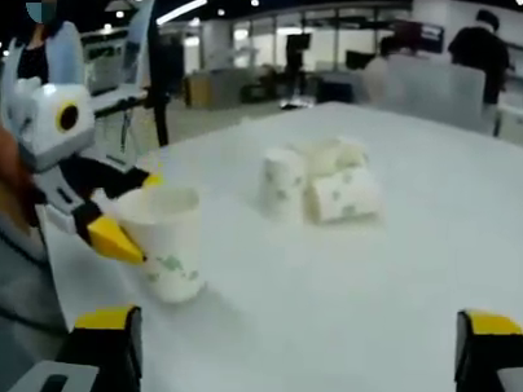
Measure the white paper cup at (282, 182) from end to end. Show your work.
Real size ≈ 9.3 cm
Edges: (282, 149), (282, 220)
Size in the image = 220 - 149 = 71 px
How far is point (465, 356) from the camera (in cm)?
7.0
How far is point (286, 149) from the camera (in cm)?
36.8
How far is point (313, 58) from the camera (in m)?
5.263
